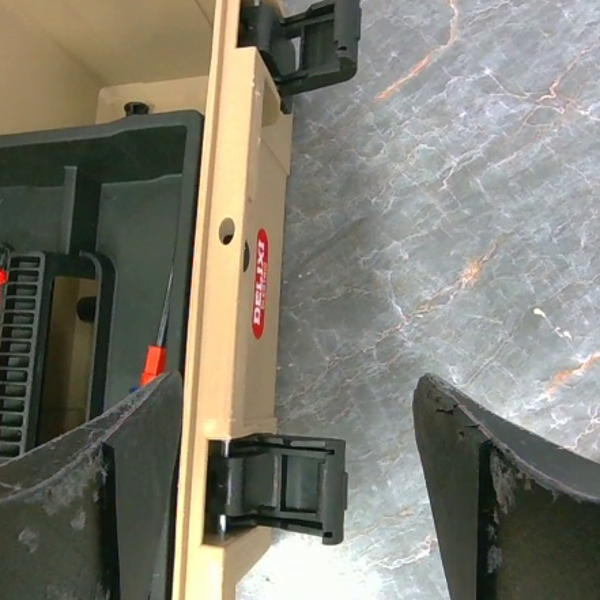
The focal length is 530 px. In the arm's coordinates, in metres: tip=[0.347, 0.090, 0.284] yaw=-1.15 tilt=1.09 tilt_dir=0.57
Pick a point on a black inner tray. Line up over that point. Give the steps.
Black inner tray: at (108, 188)
Where the gripper would land: (399, 408)
Offset right in the picture ≈ -0.169 m
Offset up in the picture ≈ 0.142 m
Picture right, in the arm's axes = (cos(yaw), sin(yaw)) = (cos(-1.15), sin(-1.15)) = (0.408, -0.913)
Picture up, in the arm's axes = (-sin(yaw), cos(yaw)) = (0.913, 0.408)
Move = offset right * picture right + offset up * picture up = -0.169 * (0.408, -0.913) + 0.142 * (0.913, 0.408) = (0.061, 0.212) m
Goal = tip + move = (0.347, 0.090) + (0.061, 0.212) = (0.408, 0.302) m
Distance to move = sqrt(0.061^2 + 0.212^2) = 0.221 m
Lined up already (within 0.02 m)? 0.221 >= 0.02, so no
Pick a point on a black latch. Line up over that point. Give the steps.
Black latch: at (271, 480)
Where the gripper would land: (399, 408)
Offset right in the picture ≈ -0.059 m
Offset up in the picture ≈ -0.041 m
Picture right, in the arm's axes = (cos(yaw), sin(yaw)) = (cos(-1.15), sin(-1.15)) = (0.408, -0.913)
Picture up, in the arm's axes = (-sin(yaw), cos(yaw)) = (0.913, 0.408)
Move = offset right * picture right + offset up * picture up = -0.059 * (0.408, -0.913) + (-0.041) * (0.913, 0.408) = (-0.062, 0.037) m
Goal = tip + move = (0.347, 0.090) + (-0.062, 0.037) = (0.285, 0.127) m
Distance to move = sqrt((-0.062)^2 + 0.037^2) = 0.072 m
Lined up already (within 0.02 m)? 0.072 >= 0.02, so no
